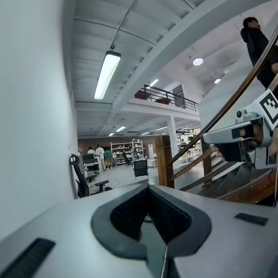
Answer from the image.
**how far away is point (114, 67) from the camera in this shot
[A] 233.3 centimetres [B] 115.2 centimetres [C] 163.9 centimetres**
[B]

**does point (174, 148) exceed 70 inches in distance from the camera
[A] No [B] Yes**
[B]

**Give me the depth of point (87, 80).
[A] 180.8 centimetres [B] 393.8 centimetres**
[A]

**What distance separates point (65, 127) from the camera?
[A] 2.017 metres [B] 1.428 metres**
[B]

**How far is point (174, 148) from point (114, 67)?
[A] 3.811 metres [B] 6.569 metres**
[A]

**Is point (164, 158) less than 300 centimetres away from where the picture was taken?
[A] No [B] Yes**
[B]

